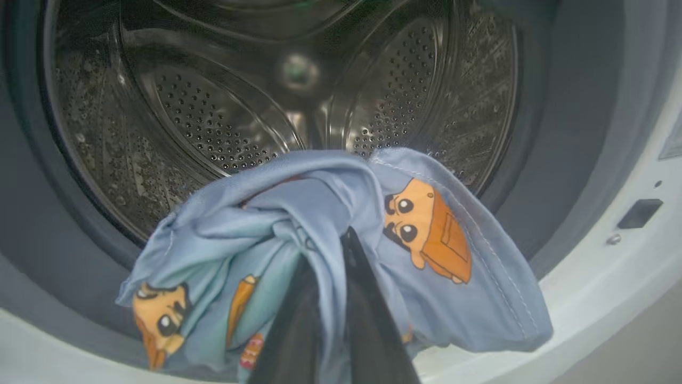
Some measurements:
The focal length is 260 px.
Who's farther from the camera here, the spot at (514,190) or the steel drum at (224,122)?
The steel drum at (224,122) is the farther one.
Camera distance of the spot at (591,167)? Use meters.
About 0.126 meters from the camera.
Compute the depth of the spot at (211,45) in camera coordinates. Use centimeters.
Somewhere near 34.3 centimeters.
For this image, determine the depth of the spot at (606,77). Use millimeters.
Estimated at 105 millimeters.
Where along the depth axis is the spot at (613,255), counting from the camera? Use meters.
Estimated at 0.175 meters.
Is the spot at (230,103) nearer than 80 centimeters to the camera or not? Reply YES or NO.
YES
